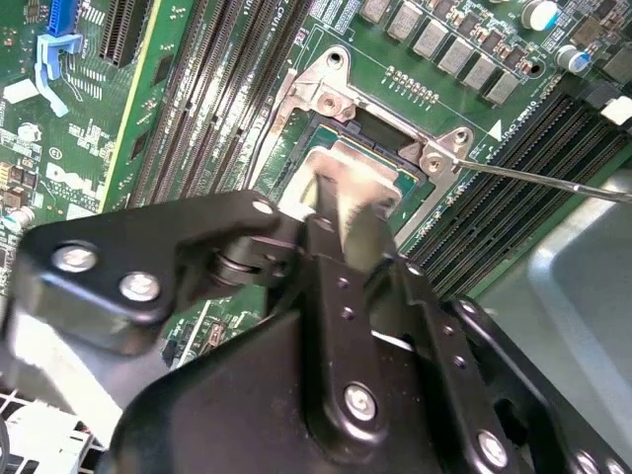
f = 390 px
Compute the depth of pixel (538,232) in camera coordinates. (in cm)
17.2
Compute the depth of pixel (72,408) in camera coordinates. (in cm)
6.3
Compute the depth of pixel (591,177) in camera coordinates. (in cm)
15.3
Compute the depth of pixel (460,197) in camera coordinates. (in cm)
16.4
Compute the depth of pixel (438,83) in camera coordinates. (in cm)
13.9
Compute the depth of pixel (209,423) in camera coordinates. (in cm)
5.4
Pixel (456,139) — depth? (in cm)
15.0
